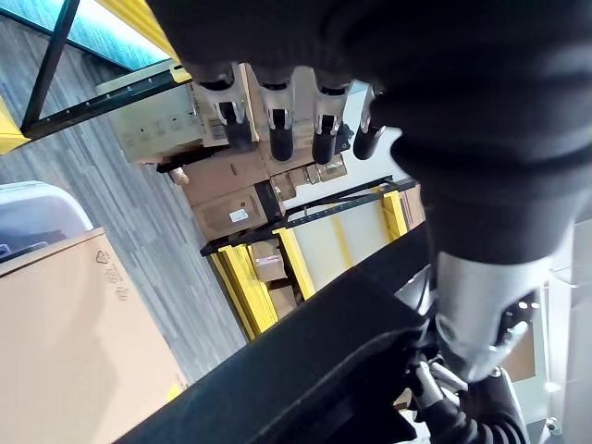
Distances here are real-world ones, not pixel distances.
The spot at 116,140 and the spot at 120,187 sit about 205 mm from each other.
The spot at 478,219 and the spot at 69,367 sit about 402 mm from each other.
The spot at 141,249 and the spot at 108,212 sit about 193 mm from each other.
Between the spot at 116,140 and the spot at 231,136, the one more in the foreground is the spot at 231,136.
The spot at 141,249 has a depth from the camera of 1160 mm.
